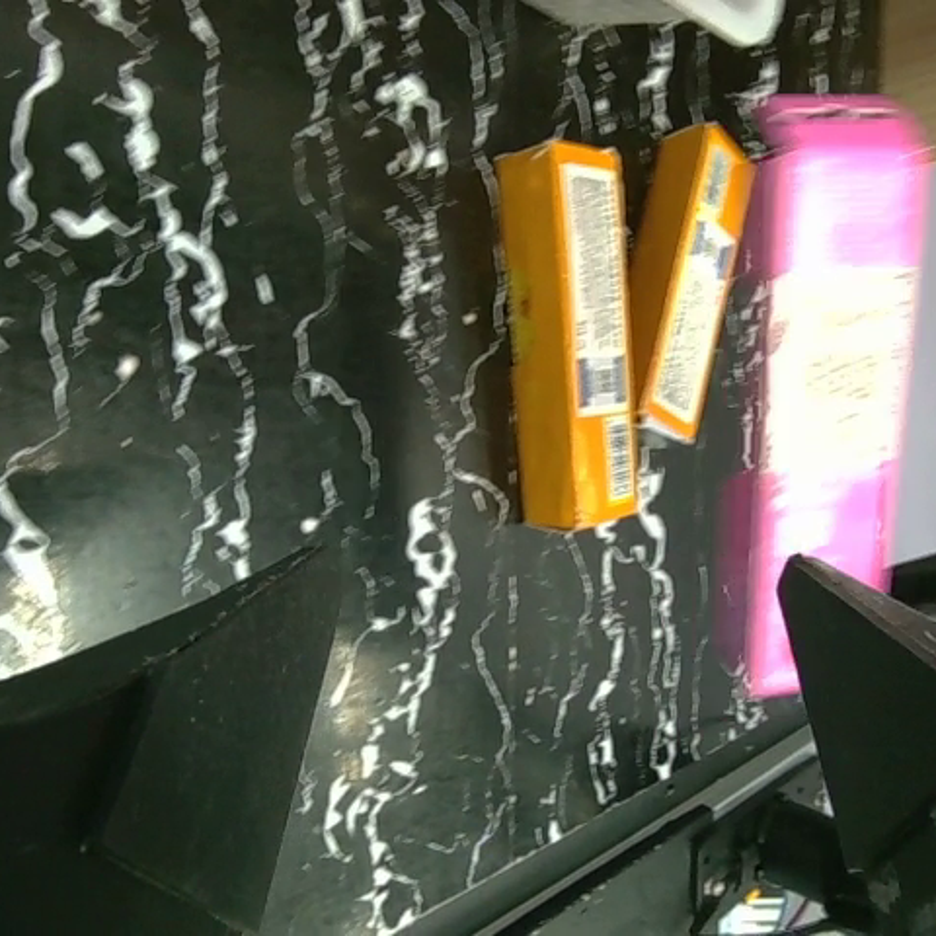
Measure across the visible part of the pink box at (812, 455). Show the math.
True span ≈ 17.4 cm
Edges: (790, 694), (847, 98)
Span in pixels = √((847 − 790)² + (694 − 98)²) = 599 px
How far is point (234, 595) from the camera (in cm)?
11.4
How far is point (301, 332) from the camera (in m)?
0.308
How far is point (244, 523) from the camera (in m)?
0.294
